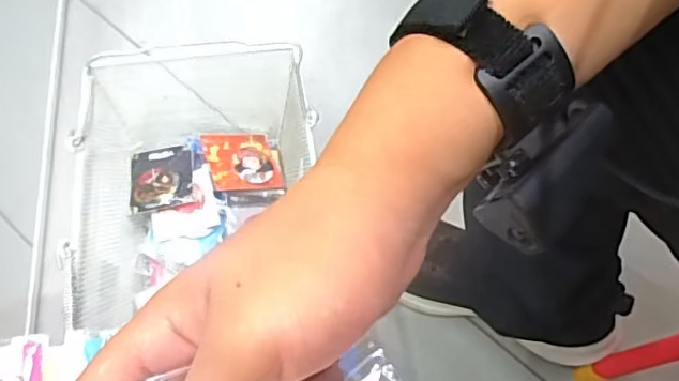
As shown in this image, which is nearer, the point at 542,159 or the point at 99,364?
the point at 99,364

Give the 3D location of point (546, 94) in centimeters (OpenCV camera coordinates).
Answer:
(7.7, -3.6, 23.1)

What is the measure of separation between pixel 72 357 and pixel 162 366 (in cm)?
21.6

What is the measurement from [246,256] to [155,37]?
824 millimetres

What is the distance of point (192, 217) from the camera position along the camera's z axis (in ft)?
2.404

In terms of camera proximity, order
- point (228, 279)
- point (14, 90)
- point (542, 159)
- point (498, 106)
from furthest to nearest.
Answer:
point (14, 90), point (542, 159), point (498, 106), point (228, 279)

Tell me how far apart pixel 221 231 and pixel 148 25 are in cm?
40.8

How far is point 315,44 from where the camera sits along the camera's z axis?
3.046 ft

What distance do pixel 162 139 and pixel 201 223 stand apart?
0.187 m

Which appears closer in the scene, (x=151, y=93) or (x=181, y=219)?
(x=181, y=219)

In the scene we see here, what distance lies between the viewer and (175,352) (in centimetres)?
21.9

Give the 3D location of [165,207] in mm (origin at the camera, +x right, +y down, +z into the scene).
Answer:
(-205, 20, 732)

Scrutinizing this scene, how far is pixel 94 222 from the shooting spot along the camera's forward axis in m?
0.807

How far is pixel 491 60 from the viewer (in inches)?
8.96

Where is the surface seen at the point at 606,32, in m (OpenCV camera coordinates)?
(0.106, -0.063, 0.246)

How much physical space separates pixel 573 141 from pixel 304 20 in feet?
2.472

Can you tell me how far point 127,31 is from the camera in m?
0.958

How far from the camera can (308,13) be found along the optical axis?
971mm

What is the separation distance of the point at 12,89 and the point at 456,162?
1052 mm

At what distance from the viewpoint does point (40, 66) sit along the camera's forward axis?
1098 millimetres

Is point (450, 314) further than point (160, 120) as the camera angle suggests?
No

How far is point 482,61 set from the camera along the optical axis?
228 millimetres

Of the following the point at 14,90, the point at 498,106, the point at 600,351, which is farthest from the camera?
the point at 14,90
